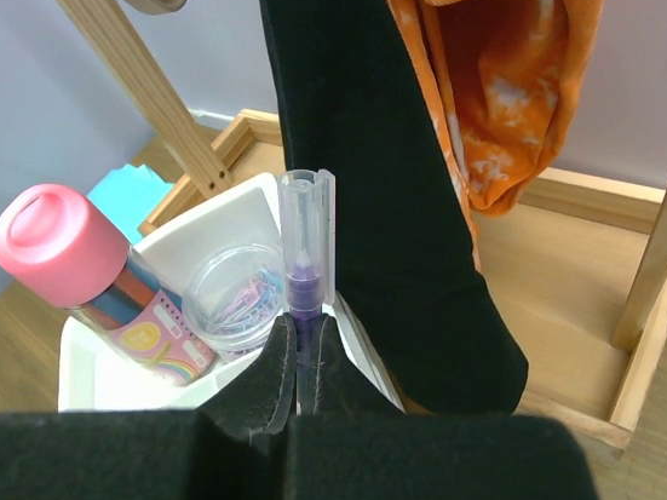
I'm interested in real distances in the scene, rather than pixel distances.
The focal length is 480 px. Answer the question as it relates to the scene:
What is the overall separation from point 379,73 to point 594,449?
13.24 inches

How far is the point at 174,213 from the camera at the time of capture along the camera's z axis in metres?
0.635

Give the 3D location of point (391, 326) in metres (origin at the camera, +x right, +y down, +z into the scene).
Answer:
(0.028, 0.037, 0.232)

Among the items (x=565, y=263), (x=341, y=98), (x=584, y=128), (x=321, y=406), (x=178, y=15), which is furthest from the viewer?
(x=178, y=15)

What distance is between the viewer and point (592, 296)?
0.431 metres

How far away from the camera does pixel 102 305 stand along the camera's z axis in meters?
0.206

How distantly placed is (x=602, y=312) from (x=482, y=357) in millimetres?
219

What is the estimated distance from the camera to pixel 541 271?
0.460 metres

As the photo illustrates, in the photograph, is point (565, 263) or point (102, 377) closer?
point (102, 377)

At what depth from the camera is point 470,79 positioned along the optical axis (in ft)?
0.978

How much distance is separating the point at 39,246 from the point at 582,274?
43.8 centimetres

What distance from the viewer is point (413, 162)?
16.2 centimetres

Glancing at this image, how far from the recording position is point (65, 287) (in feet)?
0.623

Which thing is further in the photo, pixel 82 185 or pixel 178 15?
pixel 82 185

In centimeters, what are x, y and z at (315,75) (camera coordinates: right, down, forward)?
(-0.5, -4.8, 13.4)

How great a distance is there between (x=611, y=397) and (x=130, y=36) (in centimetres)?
57.0

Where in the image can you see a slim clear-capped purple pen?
[304, 226]

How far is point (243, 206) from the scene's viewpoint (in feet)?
0.873
